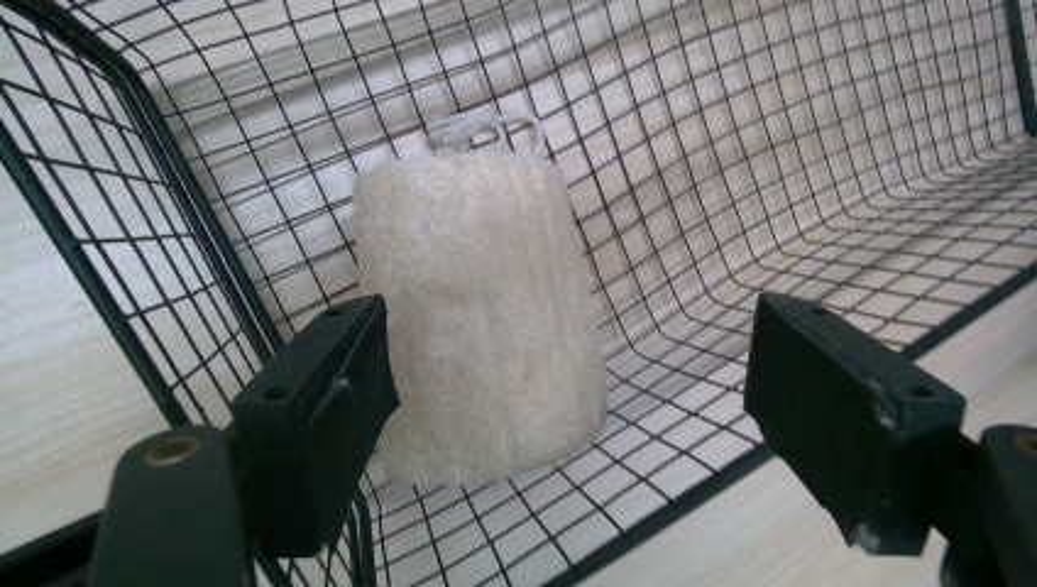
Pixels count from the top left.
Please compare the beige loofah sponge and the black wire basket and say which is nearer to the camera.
the beige loofah sponge
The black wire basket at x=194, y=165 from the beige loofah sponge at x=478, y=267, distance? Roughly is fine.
95mm
